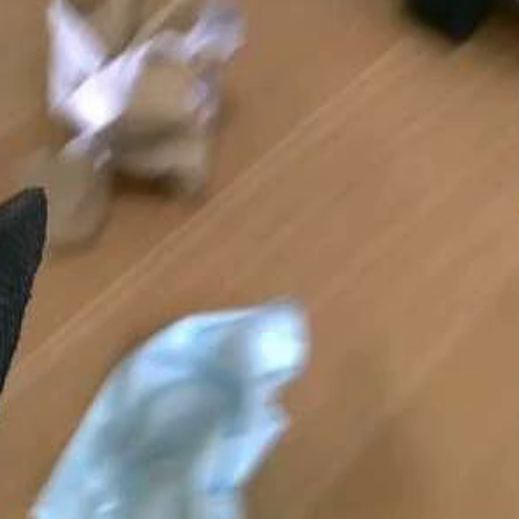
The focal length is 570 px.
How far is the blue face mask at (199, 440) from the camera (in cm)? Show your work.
Physical size ≈ 9.7 cm
Opposite edges: (95, 397), (259, 466)
Size in pixels = √((259 - 95)² + (466 - 397)²) = 178 px
Depth = focal length · physical size / size in pixels = 570 · 9.7 / 178 = 31.1 cm
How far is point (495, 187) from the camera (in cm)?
38.2
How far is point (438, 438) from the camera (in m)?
0.310
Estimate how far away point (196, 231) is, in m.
0.389
